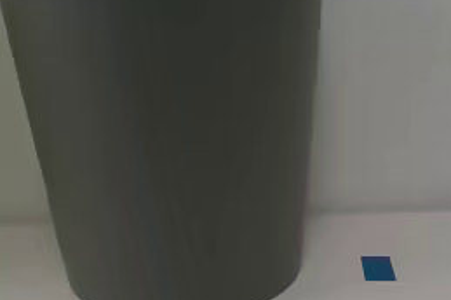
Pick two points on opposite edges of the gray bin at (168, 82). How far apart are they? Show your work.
Real size: about 16.3 cm
Opposite edges: (29, 112), (312, 96)
Size in the image = sqrt((312 - 29)^2 + (112 - 96)^2) = 283 px
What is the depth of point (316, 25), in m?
0.390
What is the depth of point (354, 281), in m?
0.430
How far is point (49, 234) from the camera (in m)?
0.548
